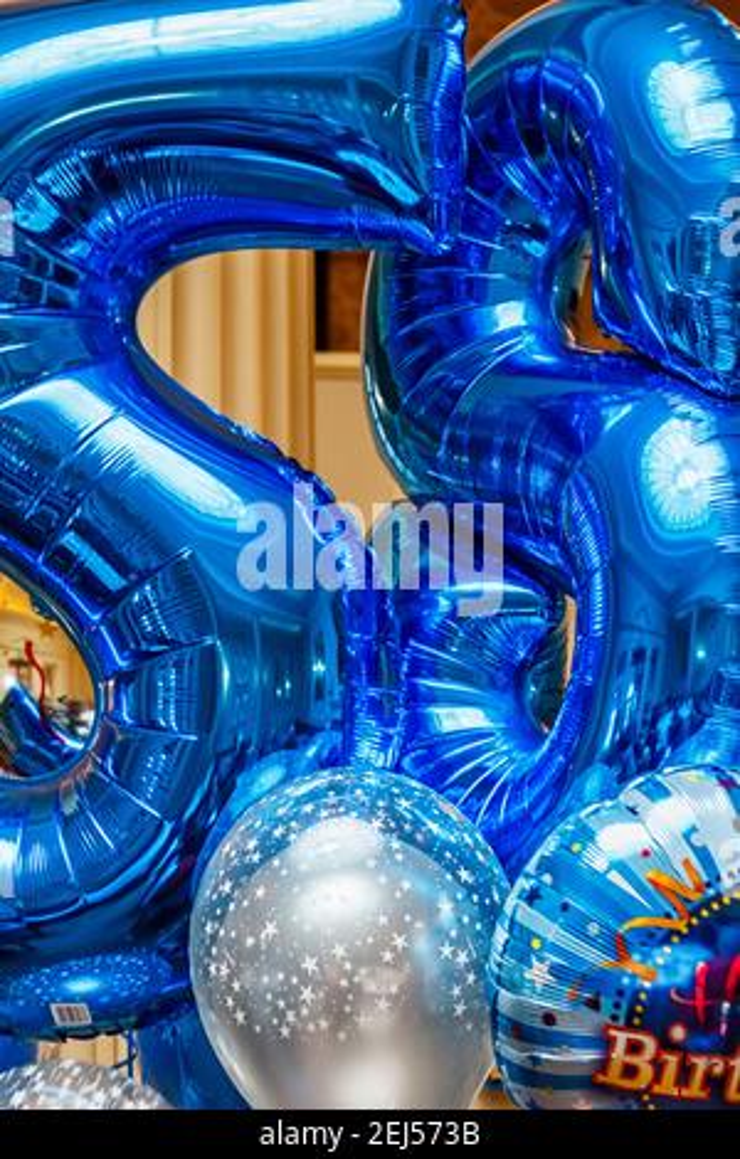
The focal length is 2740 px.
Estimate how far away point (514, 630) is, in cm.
265.3
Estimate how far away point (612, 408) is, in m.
2.45
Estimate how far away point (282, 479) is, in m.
2.47
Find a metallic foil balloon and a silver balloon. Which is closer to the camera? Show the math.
Metallic foil balloon: at (462, 679), depth ≈ 263.0 cm
Silver balloon: at (349, 948), depth ≈ 215.9 cm
Depths: 215.9 < 263.0
Answer: silver balloon
